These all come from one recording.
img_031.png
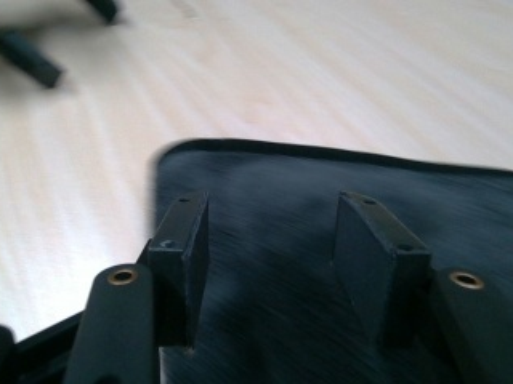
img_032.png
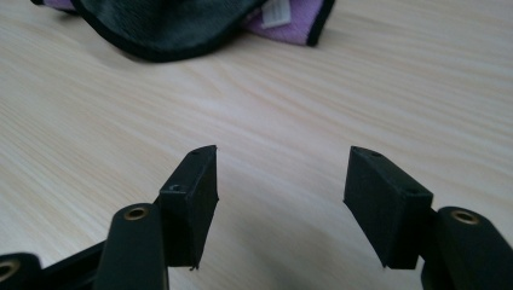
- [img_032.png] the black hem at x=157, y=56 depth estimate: 7.4 in
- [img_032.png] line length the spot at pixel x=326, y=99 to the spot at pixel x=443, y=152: 2.8 in
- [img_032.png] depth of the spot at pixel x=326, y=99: 6.6 in
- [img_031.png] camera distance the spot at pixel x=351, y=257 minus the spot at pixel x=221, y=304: -2.3 in
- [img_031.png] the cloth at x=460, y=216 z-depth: 7.2 in
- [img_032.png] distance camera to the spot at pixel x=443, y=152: 5.7 in
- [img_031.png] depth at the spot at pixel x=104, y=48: 11.1 in
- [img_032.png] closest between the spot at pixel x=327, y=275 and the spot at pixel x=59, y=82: the spot at pixel x=327, y=275
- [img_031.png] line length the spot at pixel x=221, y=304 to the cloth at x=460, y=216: 5.1 in
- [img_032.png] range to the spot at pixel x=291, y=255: 4.6 in
